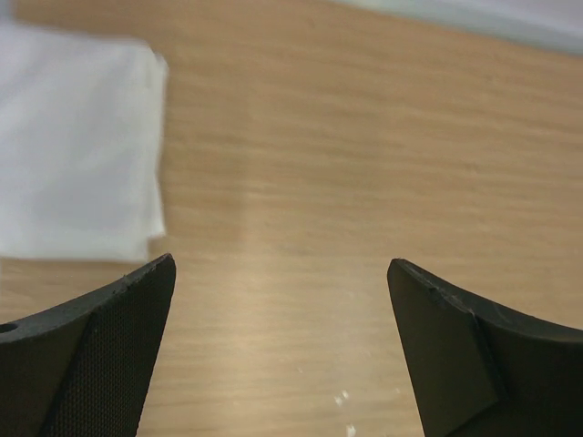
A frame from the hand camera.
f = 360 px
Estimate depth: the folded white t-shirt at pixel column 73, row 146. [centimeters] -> 30.7 centimeters or so.
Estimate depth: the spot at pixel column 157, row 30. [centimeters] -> 33.1 centimeters or so.
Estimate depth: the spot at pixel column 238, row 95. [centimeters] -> 35.3 centimeters or so.
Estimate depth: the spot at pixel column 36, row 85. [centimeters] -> 29.9 centimeters or so.
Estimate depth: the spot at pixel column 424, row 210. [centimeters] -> 41.6 centimeters or so.
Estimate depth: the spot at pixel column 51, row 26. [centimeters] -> 30.7 centimeters or so.
